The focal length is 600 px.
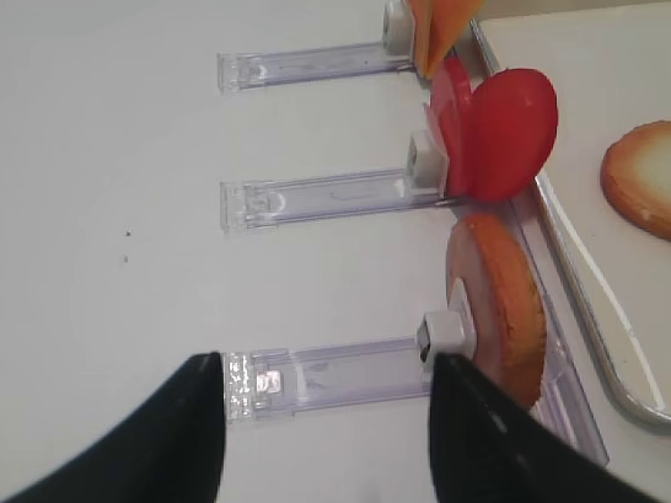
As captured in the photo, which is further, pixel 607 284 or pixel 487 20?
pixel 487 20

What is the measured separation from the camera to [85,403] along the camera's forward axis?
1.065ft

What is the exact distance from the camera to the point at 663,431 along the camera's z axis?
0.951ft

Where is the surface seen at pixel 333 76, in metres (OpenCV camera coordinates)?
(-0.001, -0.131, 0.450)

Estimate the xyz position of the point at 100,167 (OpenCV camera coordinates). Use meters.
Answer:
(-0.163, -0.058, 0.413)

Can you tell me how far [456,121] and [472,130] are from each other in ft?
0.03

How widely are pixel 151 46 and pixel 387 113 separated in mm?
203

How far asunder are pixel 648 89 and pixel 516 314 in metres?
0.27

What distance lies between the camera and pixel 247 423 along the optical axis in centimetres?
31.2

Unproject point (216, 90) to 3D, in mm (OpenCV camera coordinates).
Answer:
(-89, -121, 449)

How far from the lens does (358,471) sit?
29.5 centimetres

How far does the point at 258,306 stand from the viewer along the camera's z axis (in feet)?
1.14

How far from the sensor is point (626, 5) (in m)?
0.46

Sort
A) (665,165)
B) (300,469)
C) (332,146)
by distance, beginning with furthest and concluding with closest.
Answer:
(332,146), (665,165), (300,469)

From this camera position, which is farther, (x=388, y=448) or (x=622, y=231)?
(x=622, y=231)

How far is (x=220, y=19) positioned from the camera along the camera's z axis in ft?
1.62

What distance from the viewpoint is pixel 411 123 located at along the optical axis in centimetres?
42.0

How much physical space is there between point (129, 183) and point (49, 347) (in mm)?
119

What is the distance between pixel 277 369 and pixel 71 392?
0.370 feet

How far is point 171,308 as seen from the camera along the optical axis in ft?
1.15

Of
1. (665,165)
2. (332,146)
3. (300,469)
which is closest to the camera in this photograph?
(300,469)

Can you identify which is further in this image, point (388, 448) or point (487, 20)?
point (487, 20)

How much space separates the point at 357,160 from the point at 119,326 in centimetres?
18.2
